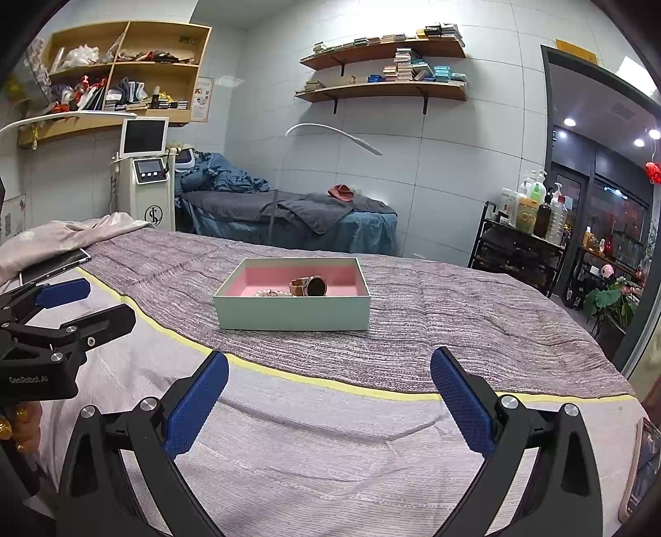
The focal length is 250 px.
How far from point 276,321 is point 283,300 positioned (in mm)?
31

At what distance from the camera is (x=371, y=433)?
0.563 ft

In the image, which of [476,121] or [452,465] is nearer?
[452,465]

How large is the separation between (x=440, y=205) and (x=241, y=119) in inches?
90.24

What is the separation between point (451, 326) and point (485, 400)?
28.5 cm

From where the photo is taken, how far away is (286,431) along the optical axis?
0.174 metres

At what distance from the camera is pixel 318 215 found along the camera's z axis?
1.017 m

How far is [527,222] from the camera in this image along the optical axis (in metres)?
0.676

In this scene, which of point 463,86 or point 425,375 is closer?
point 425,375

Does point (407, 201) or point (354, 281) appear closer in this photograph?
point (354, 281)

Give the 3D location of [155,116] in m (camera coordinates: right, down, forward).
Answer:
(-1.211, -1.123, 1.169)

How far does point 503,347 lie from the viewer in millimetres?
282

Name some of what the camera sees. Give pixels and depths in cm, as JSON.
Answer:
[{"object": "watch", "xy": [309, 286], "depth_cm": 38.1}]

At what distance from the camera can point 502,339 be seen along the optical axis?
11.80 inches

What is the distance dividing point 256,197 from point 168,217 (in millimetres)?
622

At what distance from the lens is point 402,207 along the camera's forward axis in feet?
4.820

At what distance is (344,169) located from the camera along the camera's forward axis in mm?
1655

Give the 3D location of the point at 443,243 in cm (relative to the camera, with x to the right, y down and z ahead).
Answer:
(65.9, -19.9, 136.1)
